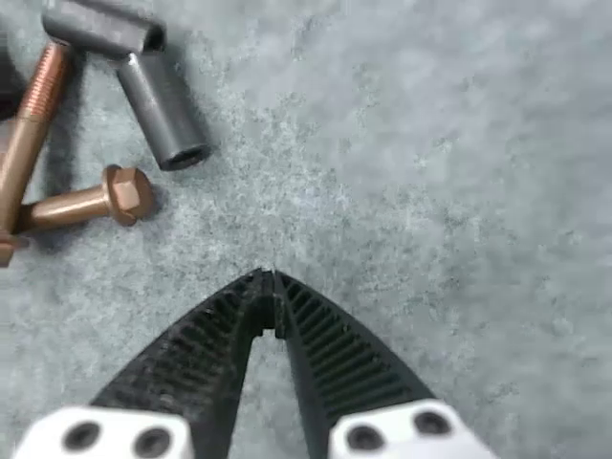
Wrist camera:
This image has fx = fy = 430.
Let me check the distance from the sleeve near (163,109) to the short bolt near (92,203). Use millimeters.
36 millimetres

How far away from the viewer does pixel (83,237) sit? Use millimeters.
146 millimetres

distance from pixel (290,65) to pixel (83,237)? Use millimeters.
91 millimetres

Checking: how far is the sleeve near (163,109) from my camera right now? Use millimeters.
134 millimetres

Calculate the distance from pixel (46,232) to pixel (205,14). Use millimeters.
92 millimetres

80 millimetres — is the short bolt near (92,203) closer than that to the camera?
Nope

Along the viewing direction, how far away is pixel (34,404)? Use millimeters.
140 millimetres

